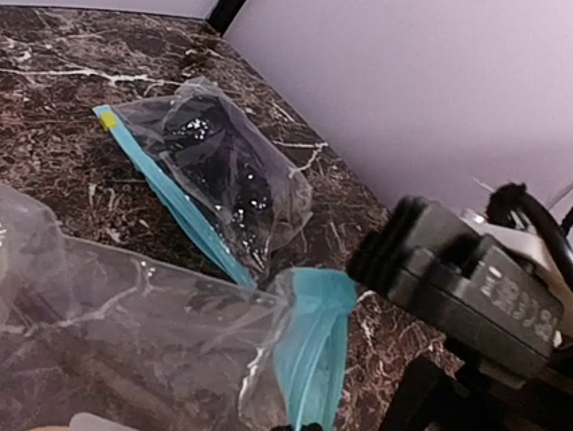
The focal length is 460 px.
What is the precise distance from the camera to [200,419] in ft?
0.875

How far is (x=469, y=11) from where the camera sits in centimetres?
56.6

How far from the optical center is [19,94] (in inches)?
13.78

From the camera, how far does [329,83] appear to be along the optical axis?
706 millimetres

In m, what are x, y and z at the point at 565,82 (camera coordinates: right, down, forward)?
(0.375, -0.175, 0.522)

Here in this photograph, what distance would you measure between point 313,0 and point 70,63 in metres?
0.418

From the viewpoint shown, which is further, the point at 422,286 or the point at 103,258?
the point at 103,258

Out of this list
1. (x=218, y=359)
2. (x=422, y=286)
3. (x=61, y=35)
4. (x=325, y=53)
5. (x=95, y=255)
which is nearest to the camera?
(x=422, y=286)

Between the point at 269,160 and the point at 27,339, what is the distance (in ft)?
0.805

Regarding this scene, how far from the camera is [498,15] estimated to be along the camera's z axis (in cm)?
54.7

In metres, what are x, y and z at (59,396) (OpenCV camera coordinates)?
(-0.126, 0.102, 0.222)

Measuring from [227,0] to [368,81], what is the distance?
28.8cm

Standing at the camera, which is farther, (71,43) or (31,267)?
(71,43)

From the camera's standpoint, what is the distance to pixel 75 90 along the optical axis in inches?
15.73

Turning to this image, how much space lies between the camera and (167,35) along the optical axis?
0.585 m

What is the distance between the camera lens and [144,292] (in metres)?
0.285

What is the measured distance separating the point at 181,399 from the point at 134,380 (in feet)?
0.106
